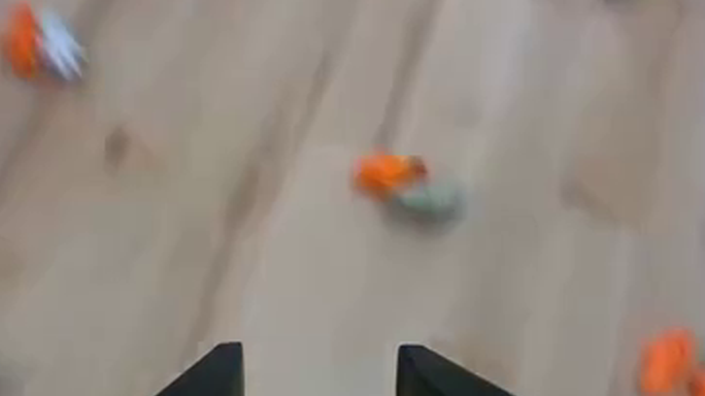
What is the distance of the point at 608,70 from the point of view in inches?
14.86

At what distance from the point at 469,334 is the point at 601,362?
0.064 meters

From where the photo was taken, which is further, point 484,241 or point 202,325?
point 484,241

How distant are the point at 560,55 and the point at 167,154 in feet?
0.732

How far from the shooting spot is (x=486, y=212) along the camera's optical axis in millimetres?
324

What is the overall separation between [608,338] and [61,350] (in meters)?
0.252

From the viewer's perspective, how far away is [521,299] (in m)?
0.309

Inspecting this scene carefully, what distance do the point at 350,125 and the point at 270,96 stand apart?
0.043 metres

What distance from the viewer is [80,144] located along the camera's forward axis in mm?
293

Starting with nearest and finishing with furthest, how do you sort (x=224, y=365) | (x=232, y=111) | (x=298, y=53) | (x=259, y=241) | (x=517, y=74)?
1. (x=224, y=365)
2. (x=259, y=241)
3. (x=232, y=111)
4. (x=298, y=53)
5. (x=517, y=74)

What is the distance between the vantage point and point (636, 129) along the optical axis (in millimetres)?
365

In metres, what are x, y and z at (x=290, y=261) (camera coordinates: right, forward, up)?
(-0.030, 0.292, -0.030)

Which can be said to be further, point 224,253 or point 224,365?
point 224,253

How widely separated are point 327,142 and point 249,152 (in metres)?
0.040

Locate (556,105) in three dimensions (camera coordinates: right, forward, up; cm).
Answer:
(10.7, 36.0, 4.8)

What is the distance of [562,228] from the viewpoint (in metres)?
0.330

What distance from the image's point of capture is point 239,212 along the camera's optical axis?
0.971ft

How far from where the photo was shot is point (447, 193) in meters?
0.320

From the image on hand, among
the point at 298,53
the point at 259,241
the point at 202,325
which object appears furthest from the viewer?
the point at 298,53

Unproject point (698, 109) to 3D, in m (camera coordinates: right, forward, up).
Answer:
(0.187, 0.379, 0.047)

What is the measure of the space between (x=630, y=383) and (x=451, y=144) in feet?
0.465

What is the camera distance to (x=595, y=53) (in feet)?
1.249

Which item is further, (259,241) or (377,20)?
(377,20)
